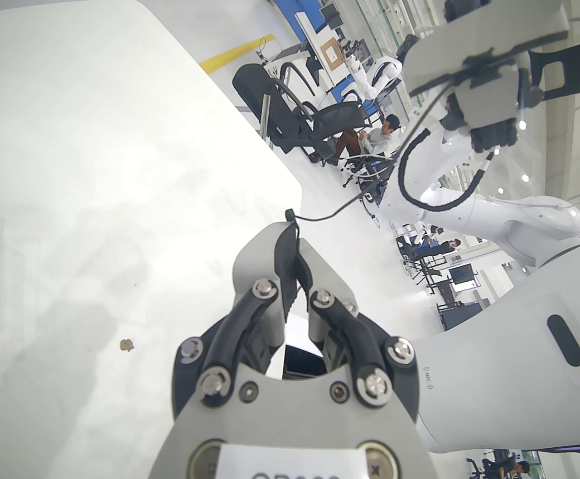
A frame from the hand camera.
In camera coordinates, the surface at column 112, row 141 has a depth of 0.271 m.
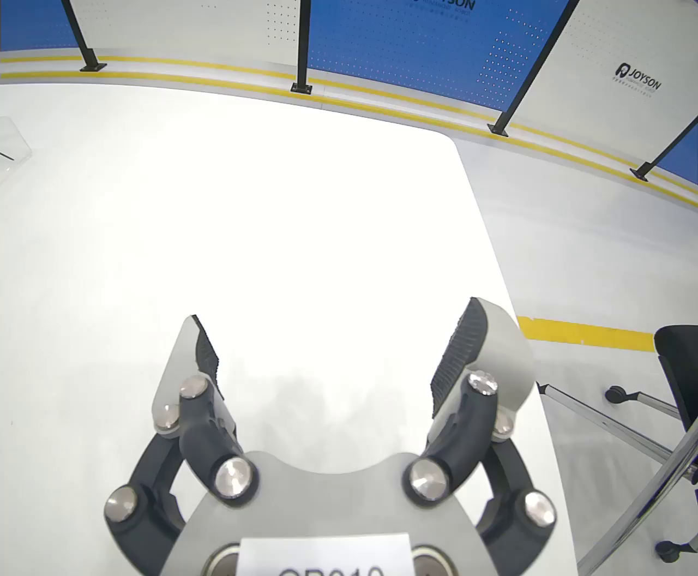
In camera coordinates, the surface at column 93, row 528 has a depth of 0.127 m.
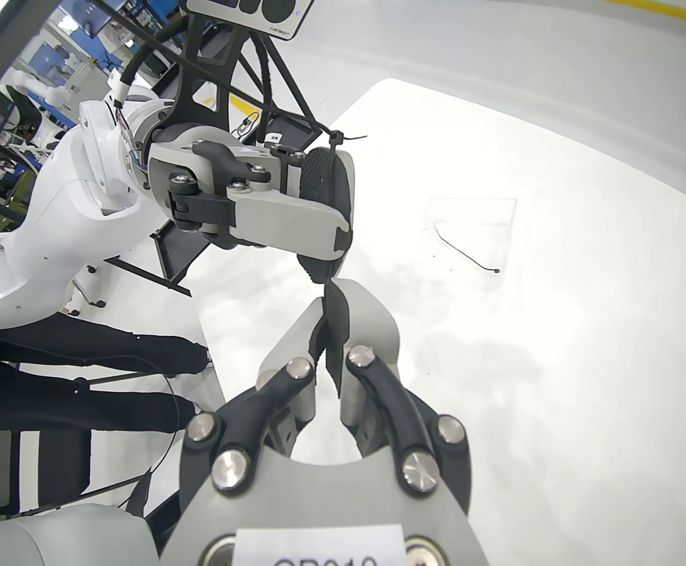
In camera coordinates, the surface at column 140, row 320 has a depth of 1.614 m.
